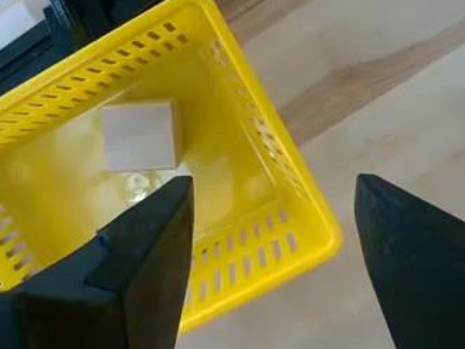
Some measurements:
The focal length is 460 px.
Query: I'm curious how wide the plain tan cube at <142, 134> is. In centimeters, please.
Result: 3.2 cm.
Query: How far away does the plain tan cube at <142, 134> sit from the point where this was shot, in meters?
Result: 0.194 m.
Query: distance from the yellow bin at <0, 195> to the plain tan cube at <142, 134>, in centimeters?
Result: 8.4 cm.
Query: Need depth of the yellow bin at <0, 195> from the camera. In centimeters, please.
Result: 22.0 cm.
